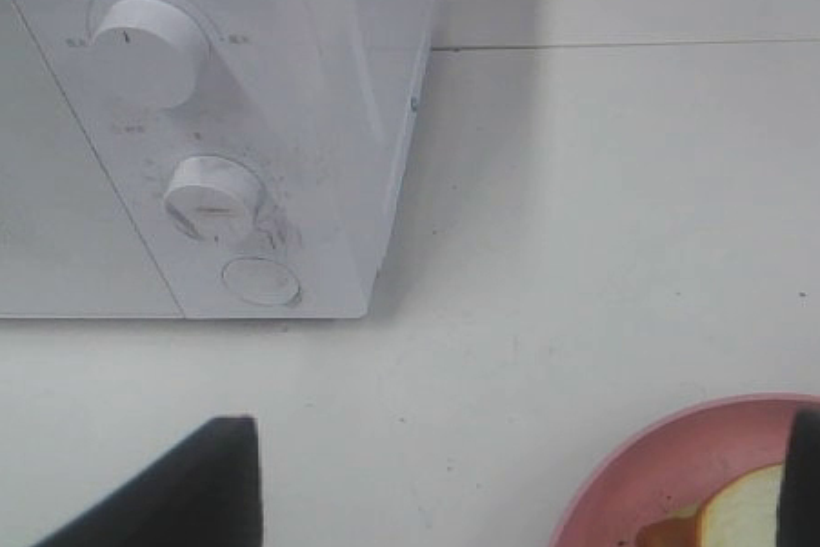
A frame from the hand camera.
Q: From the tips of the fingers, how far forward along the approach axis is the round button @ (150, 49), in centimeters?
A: 21.7 cm
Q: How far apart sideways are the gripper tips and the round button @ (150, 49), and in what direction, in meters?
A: 0.122 m to the left
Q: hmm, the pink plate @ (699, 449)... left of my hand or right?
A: Right
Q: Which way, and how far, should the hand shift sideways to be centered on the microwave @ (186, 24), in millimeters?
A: 112 mm to the left
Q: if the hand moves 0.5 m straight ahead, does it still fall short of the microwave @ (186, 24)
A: Nope
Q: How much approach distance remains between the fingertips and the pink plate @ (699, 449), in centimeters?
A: 22.5 cm
